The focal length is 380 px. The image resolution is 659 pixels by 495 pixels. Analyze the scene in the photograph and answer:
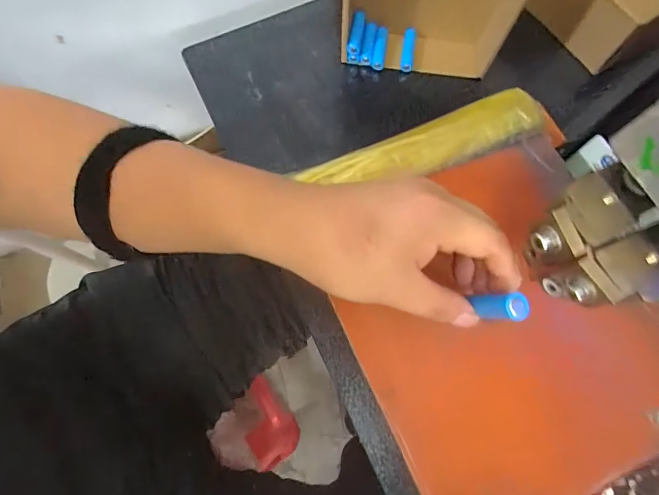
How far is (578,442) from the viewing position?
234mm

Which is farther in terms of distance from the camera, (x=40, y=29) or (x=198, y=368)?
(x=40, y=29)

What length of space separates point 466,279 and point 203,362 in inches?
13.35

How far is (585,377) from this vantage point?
0.818 ft

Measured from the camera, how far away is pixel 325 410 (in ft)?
3.172

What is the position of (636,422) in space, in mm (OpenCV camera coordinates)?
(186, 106, 230)

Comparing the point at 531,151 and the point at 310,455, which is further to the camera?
the point at 310,455

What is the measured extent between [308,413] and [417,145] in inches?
33.77

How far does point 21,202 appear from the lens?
238 mm

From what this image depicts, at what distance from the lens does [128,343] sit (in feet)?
1.387

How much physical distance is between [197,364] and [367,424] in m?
0.223

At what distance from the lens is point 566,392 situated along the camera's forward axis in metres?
0.249

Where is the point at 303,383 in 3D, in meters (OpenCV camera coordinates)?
(-0.068, 0.356, 0.990)

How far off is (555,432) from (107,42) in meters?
0.821

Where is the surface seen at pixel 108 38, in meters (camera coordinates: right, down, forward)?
(-0.380, -0.358, 0.652)

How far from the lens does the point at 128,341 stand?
42.3 cm

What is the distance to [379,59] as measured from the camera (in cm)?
43.4

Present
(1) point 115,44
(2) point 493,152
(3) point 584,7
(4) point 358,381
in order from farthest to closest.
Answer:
(1) point 115,44 → (3) point 584,7 → (4) point 358,381 → (2) point 493,152

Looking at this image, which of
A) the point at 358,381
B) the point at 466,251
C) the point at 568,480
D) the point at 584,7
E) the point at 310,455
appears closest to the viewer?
the point at 466,251

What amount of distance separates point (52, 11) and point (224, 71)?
436 millimetres

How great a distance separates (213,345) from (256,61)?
1.130ft

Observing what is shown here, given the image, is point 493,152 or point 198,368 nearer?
point 493,152

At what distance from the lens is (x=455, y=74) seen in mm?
435
